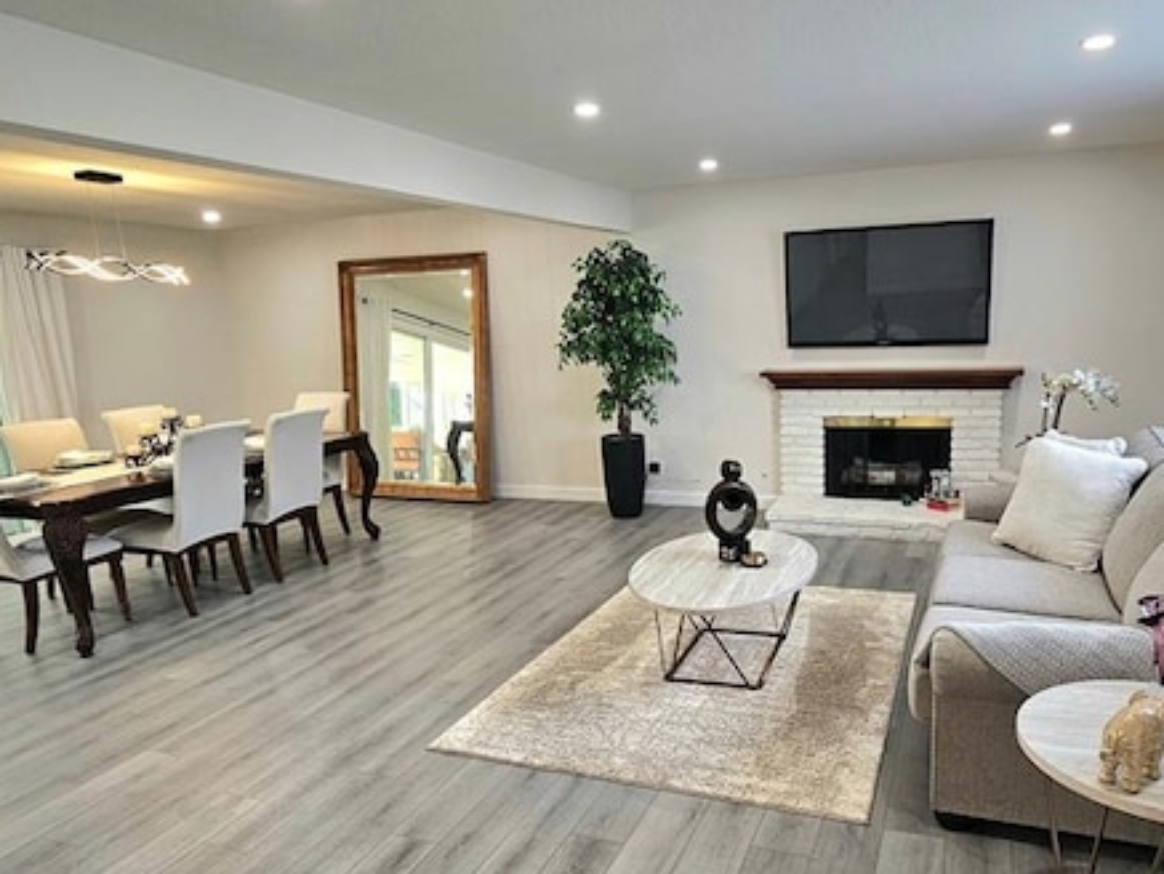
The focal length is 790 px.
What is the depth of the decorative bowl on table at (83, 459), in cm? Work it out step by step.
Endpoints: (54, 462), (114, 456)
Physical size ≈ 35.5 cm
Size in pixels = sqrt((114 - 54)^2 + (462 - 456)^2) = 60 px
Distance from the camera = focal length * physical size / size in pixels = 790 * 35.5 / 60 = 467.4 cm
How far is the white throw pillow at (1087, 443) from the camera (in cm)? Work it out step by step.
Endpoints: (1036, 438), (1127, 446)
Physical size ≈ 40.8 cm
Size in pixels = sqrt((1127 - 1036)^2 + (446 - 438)^2) = 91 px
Distance from the camera = focal length * physical size / size in pixels = 790 * 40.8 / 91 = 354.2 cm
